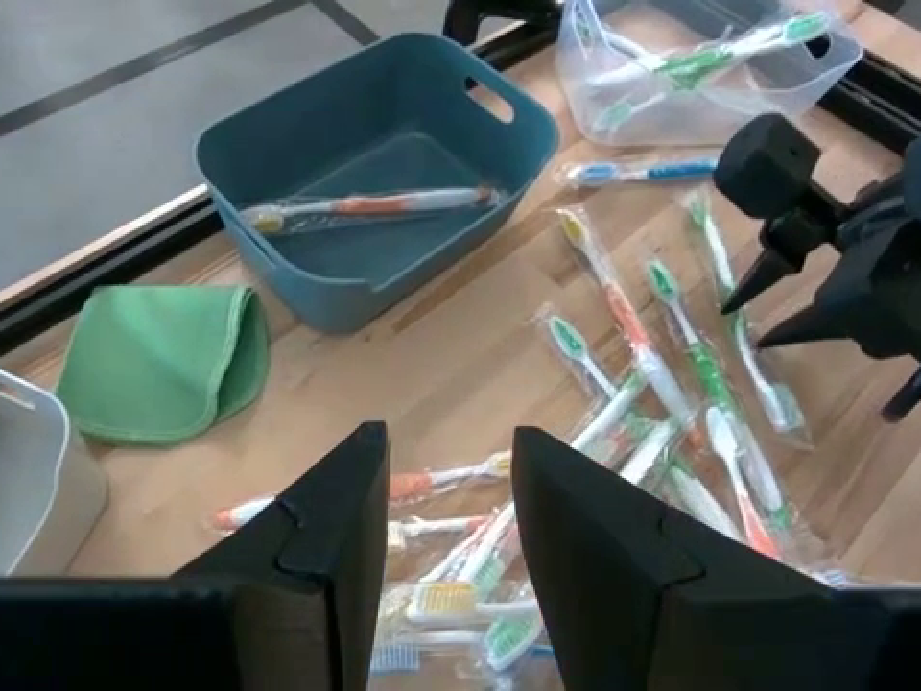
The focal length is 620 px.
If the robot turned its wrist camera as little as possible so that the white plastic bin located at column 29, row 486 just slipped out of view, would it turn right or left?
Right.

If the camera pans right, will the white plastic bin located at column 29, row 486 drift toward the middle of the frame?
No.

